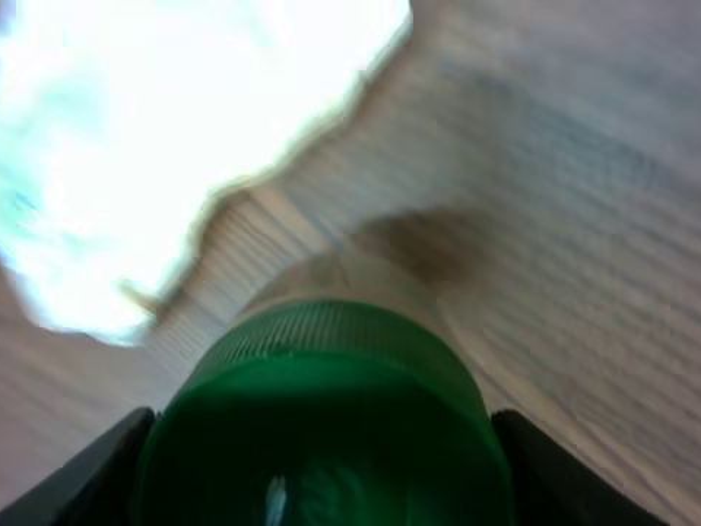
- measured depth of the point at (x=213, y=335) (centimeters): 23.8
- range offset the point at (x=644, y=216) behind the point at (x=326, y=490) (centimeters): 10.5
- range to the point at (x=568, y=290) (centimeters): 19.4
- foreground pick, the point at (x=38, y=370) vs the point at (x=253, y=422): point at (x=253, y=422)
